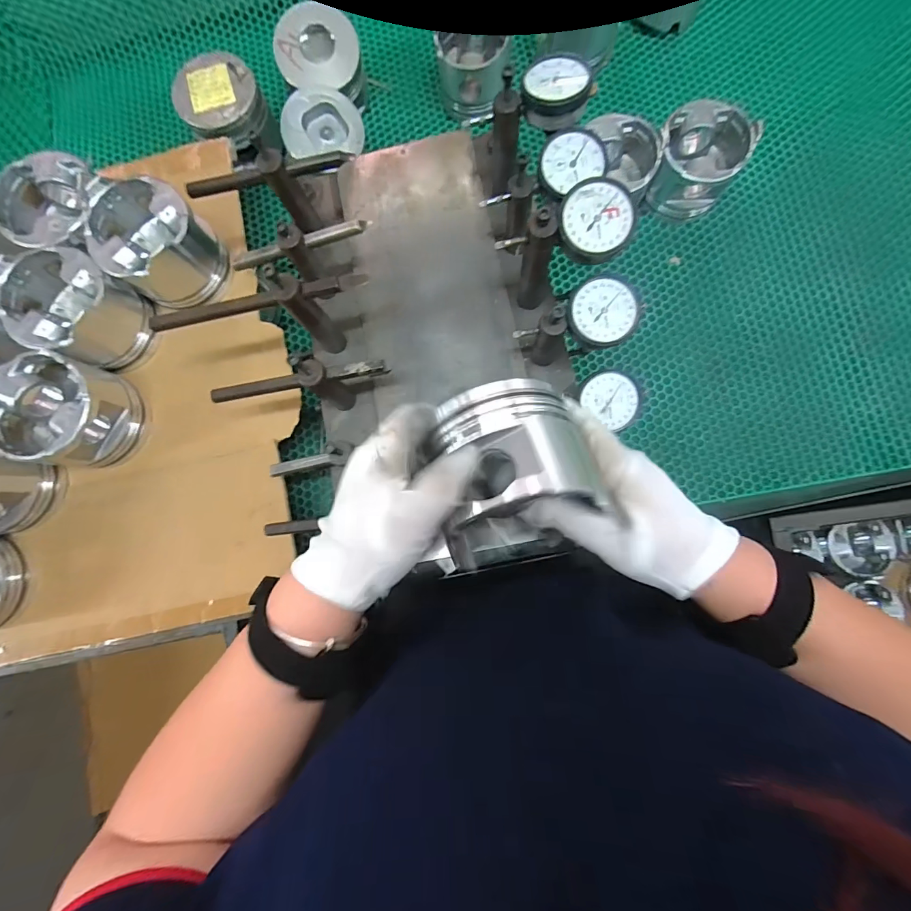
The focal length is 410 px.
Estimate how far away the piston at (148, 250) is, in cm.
42.0
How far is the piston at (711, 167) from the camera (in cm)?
50.2
